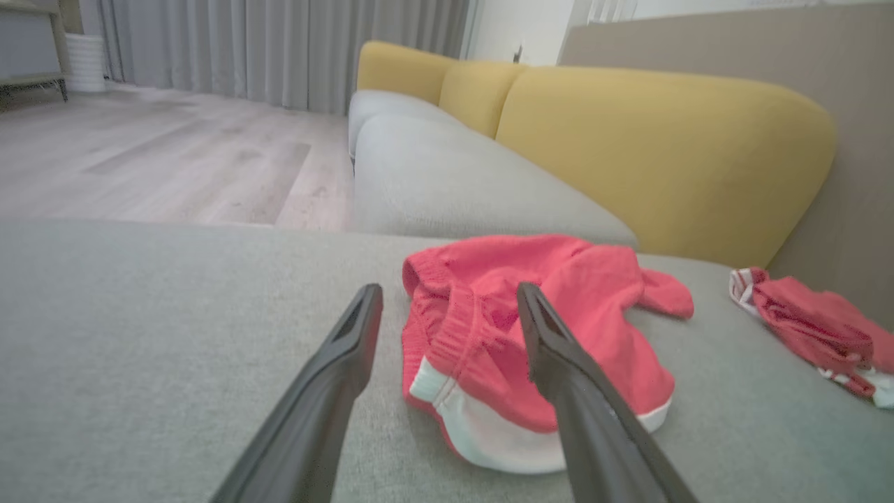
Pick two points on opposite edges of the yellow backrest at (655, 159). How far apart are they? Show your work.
True size ≈ 109.3 cm
Endpoints: (497, 134), (820, 186)
Apparent size = √((820 - 497)² + (186 - 134)²) = 327 px
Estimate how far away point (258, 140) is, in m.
1.94
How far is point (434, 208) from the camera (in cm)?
58.7
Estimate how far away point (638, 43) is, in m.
1.20
